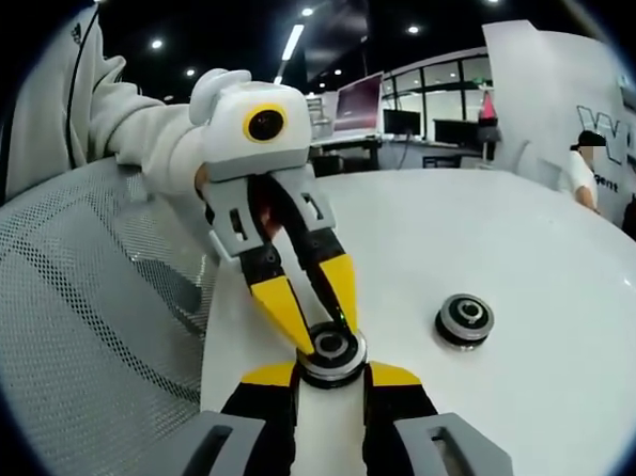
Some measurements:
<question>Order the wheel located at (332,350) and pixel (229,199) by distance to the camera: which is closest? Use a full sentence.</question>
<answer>Of the wheel located at (332,350) and pixel (229,199), the lower depth value goes to the wheel located at (332,350).</answer>
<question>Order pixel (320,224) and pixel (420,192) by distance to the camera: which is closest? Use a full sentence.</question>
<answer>Of pixel (320,224) and pixel (420,192), the lower depth value goes to pixel (320,224).</answer>
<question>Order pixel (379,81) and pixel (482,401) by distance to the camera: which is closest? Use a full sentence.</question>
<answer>Of pixel (379,81) and pixel (482,401), the lower depth value goes to pixel (482,401).</answer>
